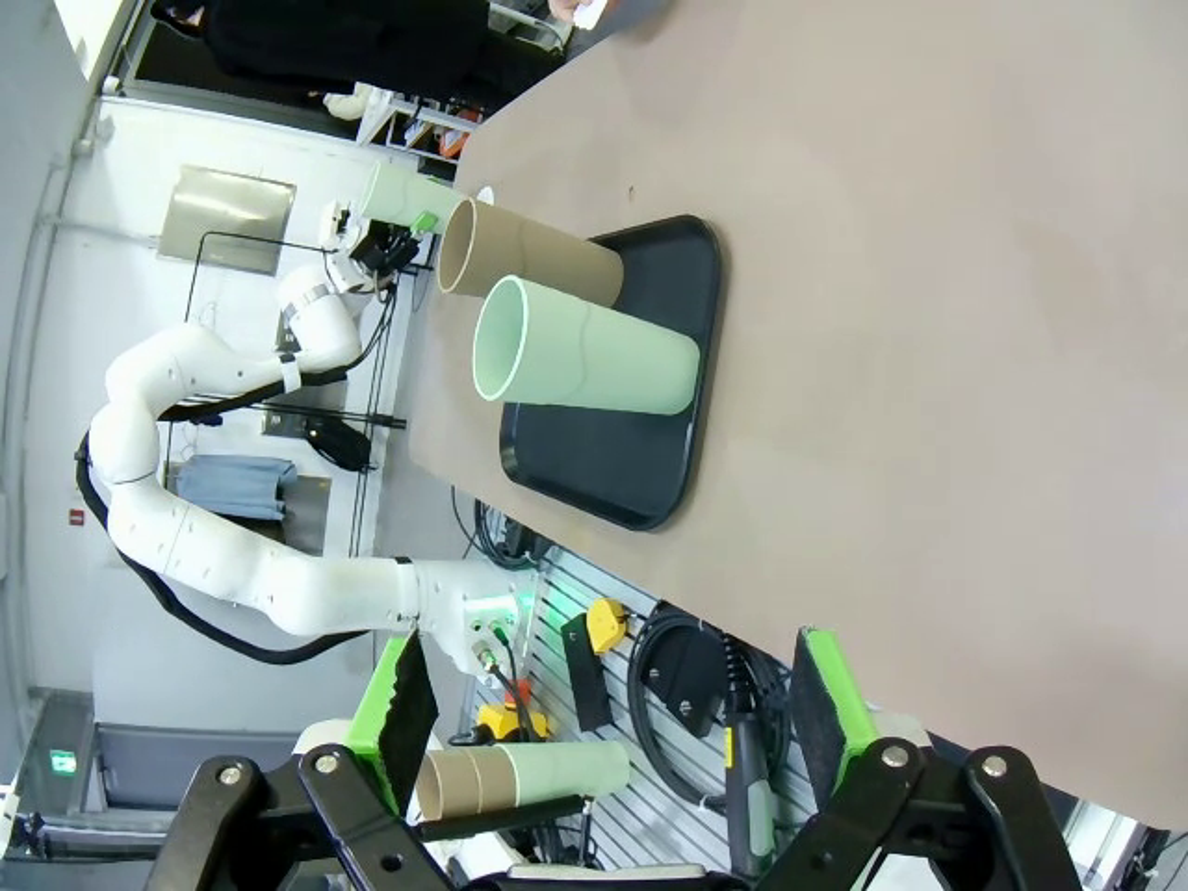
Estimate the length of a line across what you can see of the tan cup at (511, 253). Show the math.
True span ≈ 16.9 cm
Opposite edges: (442, 243), (622, 270)
Span in pixels = √((622 - 442)² + (270 - 243)²) = 182 px
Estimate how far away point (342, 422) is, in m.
4.013
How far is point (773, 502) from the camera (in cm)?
44.2
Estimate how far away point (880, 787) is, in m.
0.087
